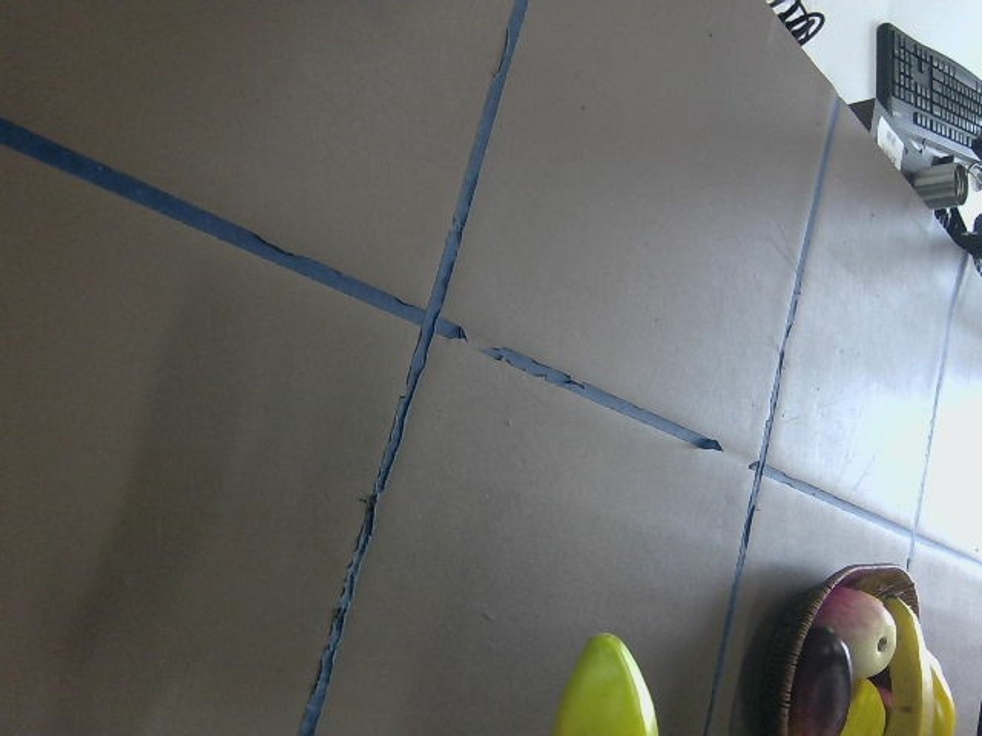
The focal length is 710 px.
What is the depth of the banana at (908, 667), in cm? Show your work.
Actual size ≈ 3.7 cm
Opposite edges: (889, 667), (929, 667)
Size in pixels = 929 − 889 = 40 px
Distance = focal length × actual size / size in pixels = 710 × 3.7 / 40 = 65.7 cm
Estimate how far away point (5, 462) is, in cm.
29.1
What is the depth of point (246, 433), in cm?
35.5
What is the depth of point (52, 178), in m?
0.30
